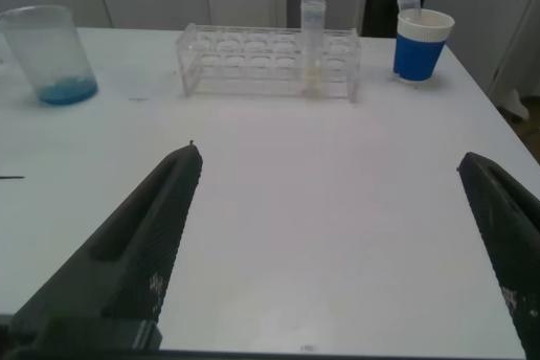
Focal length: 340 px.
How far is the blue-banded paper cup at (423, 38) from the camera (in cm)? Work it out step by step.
Real size ≈ 10.4 cm
Edges: (420, 81), (426, 10)
Size in the image = √((426 − 420)² + (81 − 10)²) = 71 px
Depth = focal length × real size ÷ size in the image = 340 × 10.4 ÷ 71 = 49.8 cm
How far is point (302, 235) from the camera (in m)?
0.30
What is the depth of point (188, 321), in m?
0.24
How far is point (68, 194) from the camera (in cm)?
33.2
